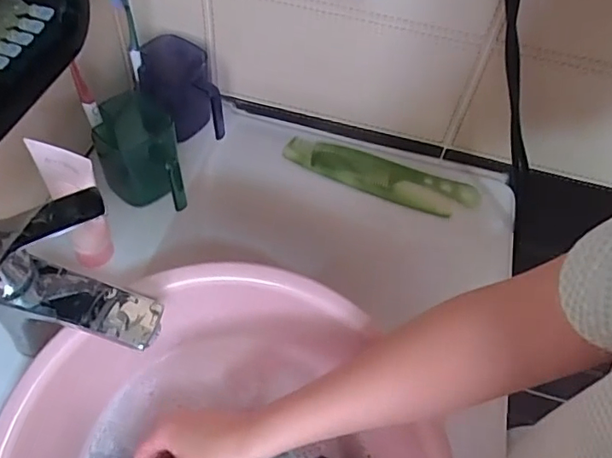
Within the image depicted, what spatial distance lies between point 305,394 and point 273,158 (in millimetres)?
342

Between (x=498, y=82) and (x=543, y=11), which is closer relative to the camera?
(x=543, y=11)

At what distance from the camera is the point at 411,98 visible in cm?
61.0

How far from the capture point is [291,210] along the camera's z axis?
0.656 meters

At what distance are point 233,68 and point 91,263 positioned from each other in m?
0.286

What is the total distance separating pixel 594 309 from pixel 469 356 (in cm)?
10.0

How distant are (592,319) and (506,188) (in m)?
0.406

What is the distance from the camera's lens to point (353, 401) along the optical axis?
383 millimetres

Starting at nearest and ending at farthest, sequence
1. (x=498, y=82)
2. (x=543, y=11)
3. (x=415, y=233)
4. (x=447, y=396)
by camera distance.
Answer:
1. (x=447, y=396)
2. (x=543, y=11)
3. (x=498, y=82)
4. (x=415, y=233)

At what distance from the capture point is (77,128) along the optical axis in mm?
523

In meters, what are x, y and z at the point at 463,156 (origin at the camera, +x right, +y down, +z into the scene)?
(0.196, -0.091, 0.662)

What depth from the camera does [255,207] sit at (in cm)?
65.4

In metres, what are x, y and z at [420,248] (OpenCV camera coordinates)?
(0.139, 0.024, 0.648)

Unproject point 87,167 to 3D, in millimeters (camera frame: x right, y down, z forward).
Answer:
(-180, -51, 428)

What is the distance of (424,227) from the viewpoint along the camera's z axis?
2.086ft

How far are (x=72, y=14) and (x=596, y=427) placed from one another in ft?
1.228

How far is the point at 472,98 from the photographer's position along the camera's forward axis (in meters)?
0.594

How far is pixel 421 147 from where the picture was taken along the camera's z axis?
664 millimetres

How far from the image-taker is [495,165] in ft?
2.165

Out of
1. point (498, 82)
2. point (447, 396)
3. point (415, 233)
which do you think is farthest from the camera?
point (415, 233)

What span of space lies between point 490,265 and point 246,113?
362mm

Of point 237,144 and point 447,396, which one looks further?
point 237,144

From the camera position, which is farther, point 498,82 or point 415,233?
point 415,233
